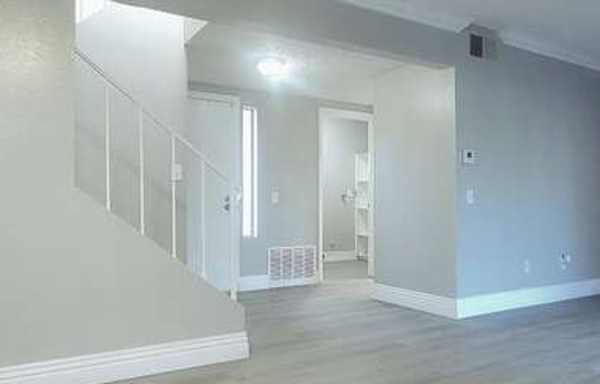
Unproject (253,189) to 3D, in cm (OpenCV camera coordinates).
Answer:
(-57, -2, 561)

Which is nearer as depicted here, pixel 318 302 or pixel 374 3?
pixel 374 3

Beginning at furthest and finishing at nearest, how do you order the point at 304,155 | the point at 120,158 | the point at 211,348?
the point at 304,155 → the point at 120,158 → the point at 211,348

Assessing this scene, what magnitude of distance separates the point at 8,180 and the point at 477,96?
3.67 m

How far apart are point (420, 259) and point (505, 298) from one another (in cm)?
86

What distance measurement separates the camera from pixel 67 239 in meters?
2.32

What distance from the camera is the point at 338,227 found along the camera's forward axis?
27.9 feet

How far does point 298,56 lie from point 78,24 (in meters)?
1.91

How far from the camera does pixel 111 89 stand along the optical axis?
3400 mm

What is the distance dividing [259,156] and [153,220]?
2.24m

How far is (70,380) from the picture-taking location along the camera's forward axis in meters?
2.32

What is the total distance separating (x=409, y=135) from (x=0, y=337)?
365 cm

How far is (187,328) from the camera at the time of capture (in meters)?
2.70

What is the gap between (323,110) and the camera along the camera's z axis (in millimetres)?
6242

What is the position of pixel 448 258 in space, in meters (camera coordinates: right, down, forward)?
(1.27, 0.58, 4.10)

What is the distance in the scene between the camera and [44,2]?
2.31 metres

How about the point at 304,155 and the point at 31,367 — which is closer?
the point at 31,367

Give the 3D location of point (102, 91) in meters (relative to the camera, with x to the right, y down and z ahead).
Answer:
(-1.45, -0.73, 3.38)

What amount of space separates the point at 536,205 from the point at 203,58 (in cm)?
349

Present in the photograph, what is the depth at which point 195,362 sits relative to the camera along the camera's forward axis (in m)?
2.71

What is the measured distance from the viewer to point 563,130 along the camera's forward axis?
16.2ft

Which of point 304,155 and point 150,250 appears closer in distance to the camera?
point 150,250

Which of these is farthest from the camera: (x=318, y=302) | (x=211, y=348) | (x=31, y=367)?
(x=318, y=302)
